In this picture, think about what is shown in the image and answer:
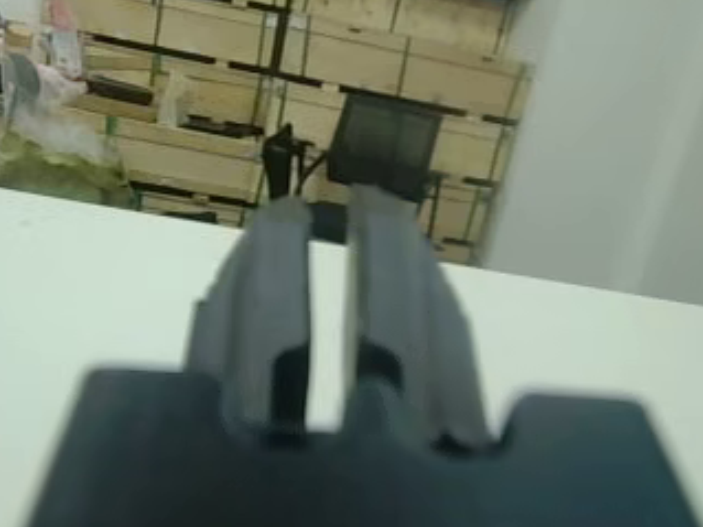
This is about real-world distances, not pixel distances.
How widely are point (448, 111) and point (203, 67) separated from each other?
1106mm

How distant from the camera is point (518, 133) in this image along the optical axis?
2.748 meters

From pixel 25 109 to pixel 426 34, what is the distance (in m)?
1.746

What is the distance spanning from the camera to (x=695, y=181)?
8.710 feet

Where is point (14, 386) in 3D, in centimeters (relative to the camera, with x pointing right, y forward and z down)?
(-16.4, 30.8, 6.0)

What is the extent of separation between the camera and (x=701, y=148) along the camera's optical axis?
262.7cm

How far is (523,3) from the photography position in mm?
2888

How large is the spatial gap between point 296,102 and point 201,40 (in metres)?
0.525

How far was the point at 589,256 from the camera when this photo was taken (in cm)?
276.0

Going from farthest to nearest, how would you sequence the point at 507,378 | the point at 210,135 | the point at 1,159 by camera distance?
the point at 210,135, the point at 1,159, the point at 507,378

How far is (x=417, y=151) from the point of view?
102.69 inches

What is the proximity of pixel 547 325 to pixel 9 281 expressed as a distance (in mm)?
428

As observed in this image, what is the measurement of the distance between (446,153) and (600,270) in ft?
2.674

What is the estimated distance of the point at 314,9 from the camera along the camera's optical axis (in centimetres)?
293.4

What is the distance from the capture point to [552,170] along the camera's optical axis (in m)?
2.700

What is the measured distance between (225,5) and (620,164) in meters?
1.815

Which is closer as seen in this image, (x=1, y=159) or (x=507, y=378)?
(x=507, y=378)

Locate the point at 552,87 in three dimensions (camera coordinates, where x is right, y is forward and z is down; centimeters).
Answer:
(79.5, 262.7, -70.2)

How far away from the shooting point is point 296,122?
9.388 ft

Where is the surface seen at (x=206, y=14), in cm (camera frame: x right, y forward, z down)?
(-65.0, 287.3, -111.3)

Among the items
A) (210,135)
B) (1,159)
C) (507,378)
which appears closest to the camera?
(507,378)
